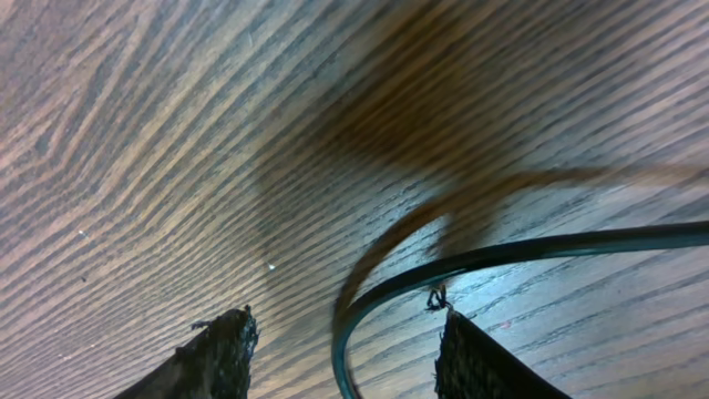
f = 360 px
What's the depth of pixel (503,238) in this frame, in m?

0.095

Could you check if pixel (592,221) is closer to the camera than 0.2 meters? True or false?

True.

I'm wondering how far pixel (199,116) is from pixel (168,120). Give it in m.

0.009

Can you tell how far pixel (168,120) is from the camera, in m?

0.092

Does pixel (468,223) lie beyond 0.04 meters of the camera? True or false?

True.

Not the pixel distance, the real one: how far is pixel (468,223) from pixel (93,29), in m?

0.103

Does the gap between the lens and pixel (199,116) exceed 0.2 meters? True or false?

False.

